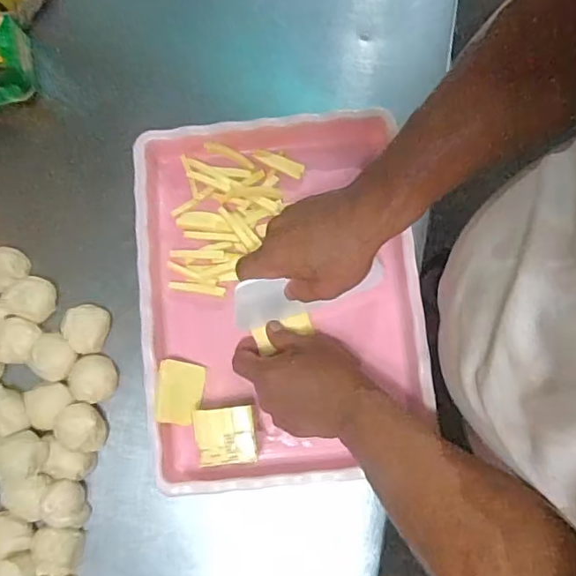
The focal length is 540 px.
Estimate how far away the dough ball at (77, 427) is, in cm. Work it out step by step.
Edge pixels: (53, 427), (107, 427)
Actual span ≈ 5.4 cm
Span in the image = 107 − 53 = 54 px
Depth = focal length × actual span ÷ span in the image = 540 × 5.4 ÷ 54 = 54.0 cm
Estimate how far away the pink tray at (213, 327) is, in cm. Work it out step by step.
Edge pixels: (282, 117), (282, 483)
Actual span ≈ 37.2 cm
Span in the image = 483 − 117 = 366 px
Depth = focal length × actual span ÷ span in the image = 540 × 37.2 ÷ 366 = 54.9 cm
